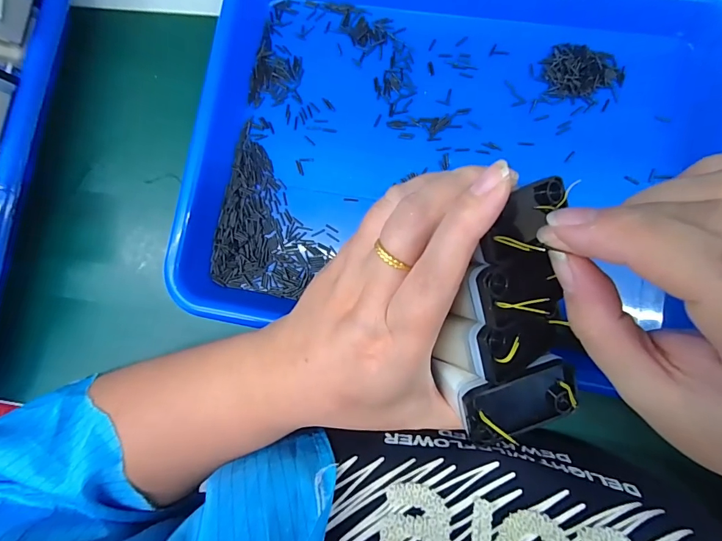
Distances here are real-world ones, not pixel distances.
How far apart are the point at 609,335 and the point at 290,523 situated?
0.464ft

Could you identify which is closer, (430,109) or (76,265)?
(430,109)

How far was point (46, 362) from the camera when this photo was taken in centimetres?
30.8

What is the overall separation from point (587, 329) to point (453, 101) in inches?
7.54

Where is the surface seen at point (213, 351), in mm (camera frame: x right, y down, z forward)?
(-72, 39, 208)

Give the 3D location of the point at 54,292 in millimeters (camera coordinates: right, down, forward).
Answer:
(-219, 14, 308)

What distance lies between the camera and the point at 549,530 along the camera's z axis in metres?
0.17

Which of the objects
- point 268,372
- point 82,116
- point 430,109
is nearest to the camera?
point 268,372

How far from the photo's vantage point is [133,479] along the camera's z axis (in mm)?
209

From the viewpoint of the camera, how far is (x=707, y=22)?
213 mm

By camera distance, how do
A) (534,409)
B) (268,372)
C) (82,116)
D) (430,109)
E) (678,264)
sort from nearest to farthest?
(678,264)
(534,409)
(268,372)
(430,109)
(82,116)

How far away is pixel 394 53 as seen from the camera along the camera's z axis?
0.27m

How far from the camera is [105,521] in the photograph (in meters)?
0.21

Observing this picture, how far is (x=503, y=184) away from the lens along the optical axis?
12.1 cm

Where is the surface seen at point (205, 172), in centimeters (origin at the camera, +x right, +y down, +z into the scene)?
(-10.1, -6.6, 26.8)

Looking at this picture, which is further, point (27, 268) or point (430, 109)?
point (27, 268)

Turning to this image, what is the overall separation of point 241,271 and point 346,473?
14.9cm

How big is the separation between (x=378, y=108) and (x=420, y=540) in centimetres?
24.4

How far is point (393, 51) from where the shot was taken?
0.27 m

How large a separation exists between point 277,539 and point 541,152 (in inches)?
9.79

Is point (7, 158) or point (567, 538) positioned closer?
point (567, 538)

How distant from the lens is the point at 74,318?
308 millimetres

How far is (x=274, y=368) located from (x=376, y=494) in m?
0.07
